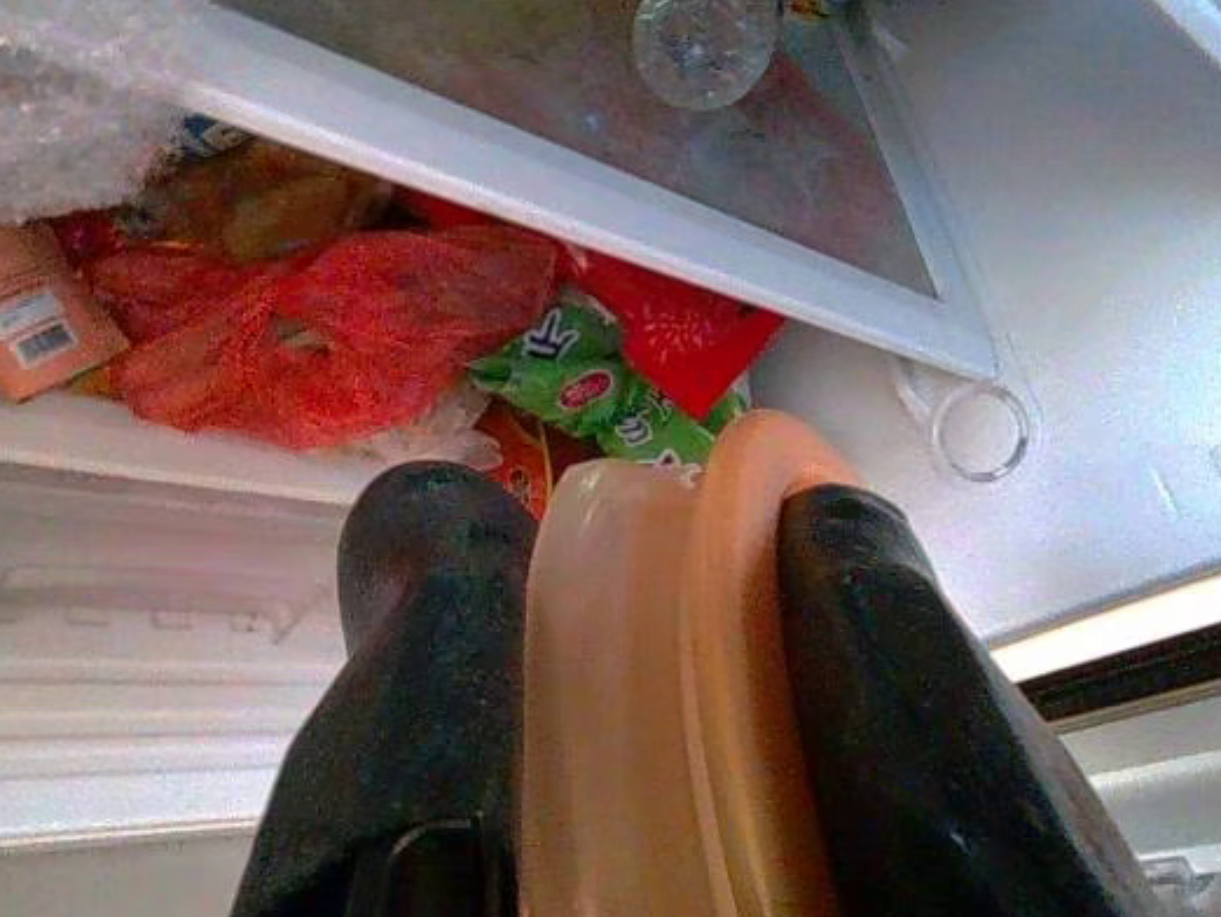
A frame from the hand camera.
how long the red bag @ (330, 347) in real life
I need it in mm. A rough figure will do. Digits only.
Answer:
160
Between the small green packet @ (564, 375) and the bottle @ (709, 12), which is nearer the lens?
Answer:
bottle
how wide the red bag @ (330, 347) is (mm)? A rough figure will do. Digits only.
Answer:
77
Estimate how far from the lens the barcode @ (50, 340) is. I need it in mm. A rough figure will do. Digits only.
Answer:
340
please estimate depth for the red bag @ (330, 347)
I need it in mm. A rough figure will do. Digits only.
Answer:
374
